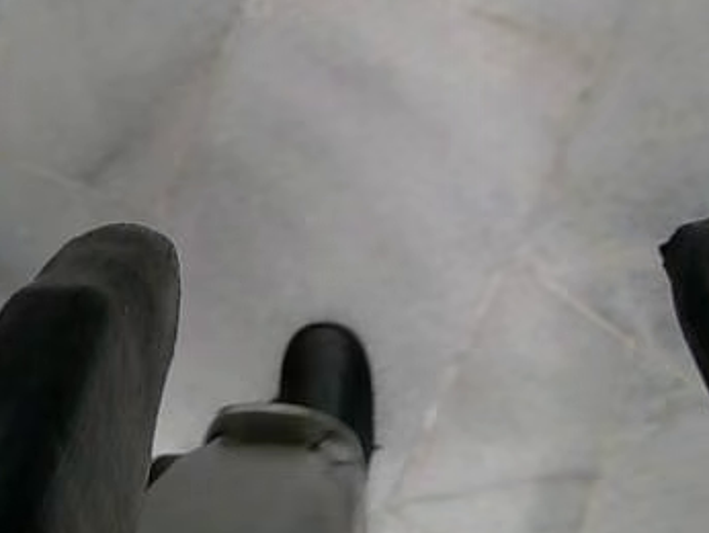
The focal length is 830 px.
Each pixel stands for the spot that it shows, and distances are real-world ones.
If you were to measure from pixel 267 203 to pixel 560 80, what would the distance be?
24.4 cm

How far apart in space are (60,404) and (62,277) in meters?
0.019

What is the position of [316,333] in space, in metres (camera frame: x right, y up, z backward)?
(-0.029, -0.049, -0.617)

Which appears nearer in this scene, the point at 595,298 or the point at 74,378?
the point at 74,378

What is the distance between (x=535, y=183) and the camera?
0.630 metres

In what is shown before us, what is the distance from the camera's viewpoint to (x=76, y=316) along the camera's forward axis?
72 mm

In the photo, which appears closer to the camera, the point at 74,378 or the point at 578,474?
the point at 74,378

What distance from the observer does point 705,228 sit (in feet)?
0.325

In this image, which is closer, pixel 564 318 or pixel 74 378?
pixel 74 378

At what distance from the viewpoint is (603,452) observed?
2.081 ft

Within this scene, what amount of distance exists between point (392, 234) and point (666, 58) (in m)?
0.244

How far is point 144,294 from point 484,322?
558 millimetres

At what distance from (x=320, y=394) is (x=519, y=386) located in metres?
0.155

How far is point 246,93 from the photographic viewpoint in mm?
631

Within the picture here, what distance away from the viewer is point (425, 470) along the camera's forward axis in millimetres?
624

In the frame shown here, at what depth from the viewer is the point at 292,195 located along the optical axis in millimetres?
628

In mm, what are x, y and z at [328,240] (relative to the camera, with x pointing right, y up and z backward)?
(-20, 20, -625)

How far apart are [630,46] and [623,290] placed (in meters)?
0.183

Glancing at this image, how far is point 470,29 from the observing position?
2.015ft

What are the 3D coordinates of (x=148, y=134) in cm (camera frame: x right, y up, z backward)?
(-16.4, 10.4, -63.4)

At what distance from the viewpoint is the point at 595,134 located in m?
0.615
